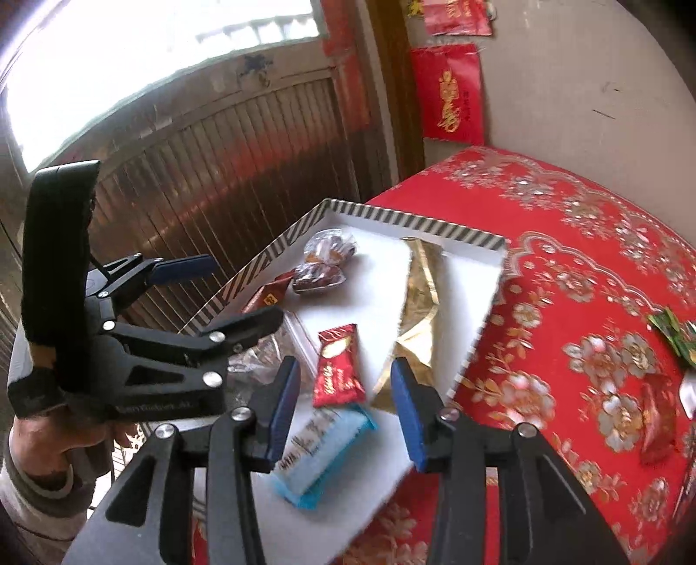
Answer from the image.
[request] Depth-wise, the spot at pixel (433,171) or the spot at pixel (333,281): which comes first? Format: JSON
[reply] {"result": "spot at pixel (333,281)"}
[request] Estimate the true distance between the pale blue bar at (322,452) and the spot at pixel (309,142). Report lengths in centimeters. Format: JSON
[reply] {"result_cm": 54.1}
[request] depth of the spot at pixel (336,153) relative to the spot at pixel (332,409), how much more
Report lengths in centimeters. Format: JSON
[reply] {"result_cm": 38.3}
